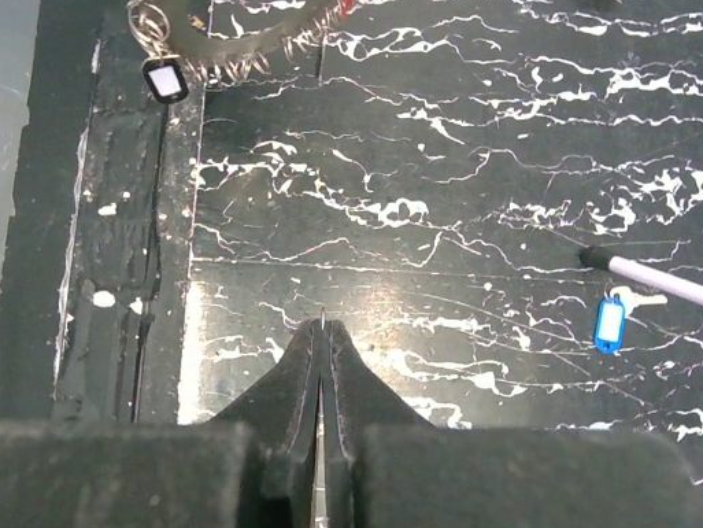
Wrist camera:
Operator: Is the surface at column 187, row 406 set back farther from the camera than the surface at column 421, row 494?
Robot: yes
Operator: Checking: how far is the surface at column 126, row 255 from my camera right now in m?
Robot: 0.449 m
Operator: From the surface at column 117, row 25, how far is the surface at column 126, row 255 in m?
Robot: 0.213 m
